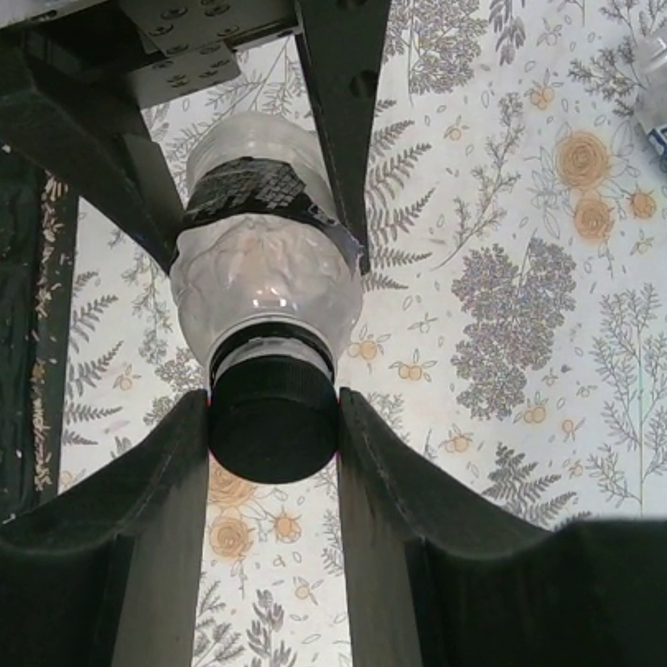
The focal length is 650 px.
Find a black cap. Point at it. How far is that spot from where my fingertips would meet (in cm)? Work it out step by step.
Where the fingertips would meet: at (276, 403), depth ≈ 14.9 cm
Black cap: at (272, 412), depth ≈ 13.7 cm
Ahead = object depth - fingertip depth = 13.7 - 14.9 = -1.2 cm
Right of the fingertips ≈ -0.1 cm
Down from the fingertips ≈ 0.0 cm
Total distance = √(ahead² + right² + down²) = √((-1.2)² + (-0.1)² + 0.0²) = 1.2 cm
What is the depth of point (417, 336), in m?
0.441
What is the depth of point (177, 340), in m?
0.423
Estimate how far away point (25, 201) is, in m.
0.412
